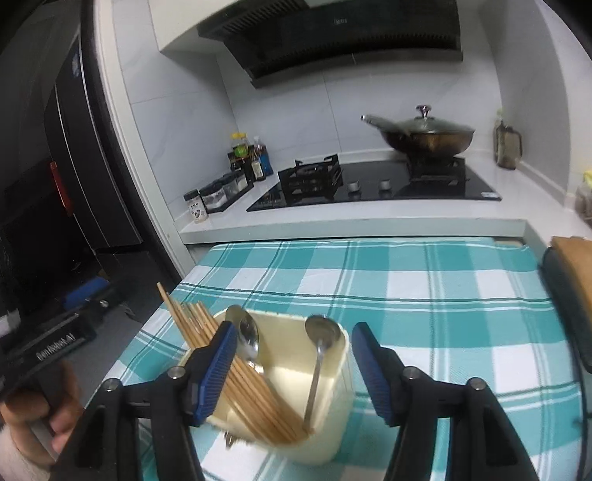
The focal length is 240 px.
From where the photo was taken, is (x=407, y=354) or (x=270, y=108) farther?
(x=270, y=108)

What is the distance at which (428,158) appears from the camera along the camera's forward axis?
24.36 inches

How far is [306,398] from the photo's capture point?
0.26 m

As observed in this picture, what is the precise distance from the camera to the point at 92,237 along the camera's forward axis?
3.459ft

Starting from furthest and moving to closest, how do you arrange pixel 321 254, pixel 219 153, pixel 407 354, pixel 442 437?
1. pixel 219 153
2. pixel 321 254
3. pixel 407 354
4. pixel 442 437

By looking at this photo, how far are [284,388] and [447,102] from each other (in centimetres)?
110.3

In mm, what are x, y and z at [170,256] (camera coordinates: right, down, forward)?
(-442, 50, 756)

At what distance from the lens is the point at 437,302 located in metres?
0.33

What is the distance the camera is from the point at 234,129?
107.5cm

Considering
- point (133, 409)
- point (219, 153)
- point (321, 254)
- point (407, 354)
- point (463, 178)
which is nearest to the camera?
point (133, 409)

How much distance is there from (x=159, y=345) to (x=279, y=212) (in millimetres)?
459

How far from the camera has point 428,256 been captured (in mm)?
430

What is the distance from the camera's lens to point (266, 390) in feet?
0.70

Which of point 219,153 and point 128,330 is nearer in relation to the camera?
point 219,153

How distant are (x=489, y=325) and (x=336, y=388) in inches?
11.25

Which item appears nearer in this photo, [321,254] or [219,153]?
[321,254]

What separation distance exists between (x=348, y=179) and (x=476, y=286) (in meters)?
0.54

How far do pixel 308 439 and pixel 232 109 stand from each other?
4.187 ft

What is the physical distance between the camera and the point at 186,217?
81.0 cm

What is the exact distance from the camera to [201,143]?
2.879ft

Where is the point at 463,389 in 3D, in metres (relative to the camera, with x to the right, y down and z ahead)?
(0.068, 0.057, 0.064)

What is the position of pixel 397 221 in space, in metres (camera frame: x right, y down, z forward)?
(0.223, -0.045, 0.494)

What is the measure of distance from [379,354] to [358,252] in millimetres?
424
